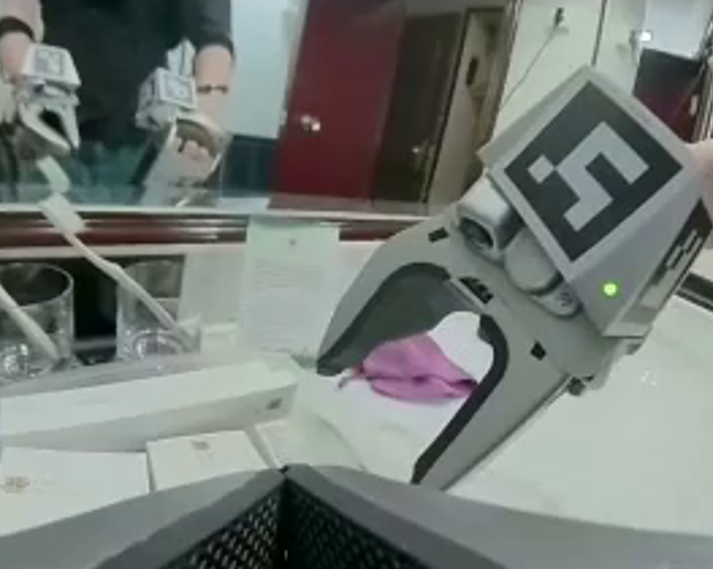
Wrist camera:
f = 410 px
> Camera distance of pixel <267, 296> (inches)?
15.1
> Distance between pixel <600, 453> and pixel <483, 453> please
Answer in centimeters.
31.4
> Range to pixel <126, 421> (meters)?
0.201
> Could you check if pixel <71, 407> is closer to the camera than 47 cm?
Yes.
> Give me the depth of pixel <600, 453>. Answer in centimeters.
39.5
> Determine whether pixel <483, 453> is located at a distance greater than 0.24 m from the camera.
No.
